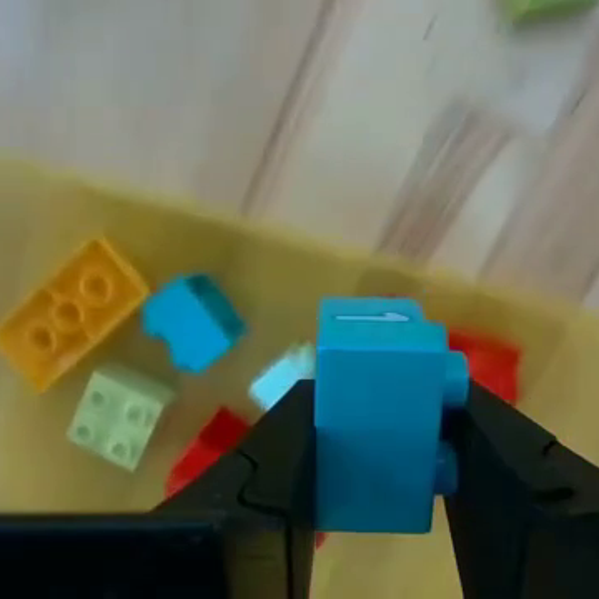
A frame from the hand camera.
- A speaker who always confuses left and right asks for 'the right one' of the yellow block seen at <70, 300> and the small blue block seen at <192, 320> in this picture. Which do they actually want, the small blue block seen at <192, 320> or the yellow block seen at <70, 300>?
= the yellow block
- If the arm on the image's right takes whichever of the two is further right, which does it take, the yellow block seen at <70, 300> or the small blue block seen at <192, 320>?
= the small blue block
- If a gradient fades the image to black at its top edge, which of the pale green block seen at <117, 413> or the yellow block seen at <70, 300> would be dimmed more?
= the yellow block
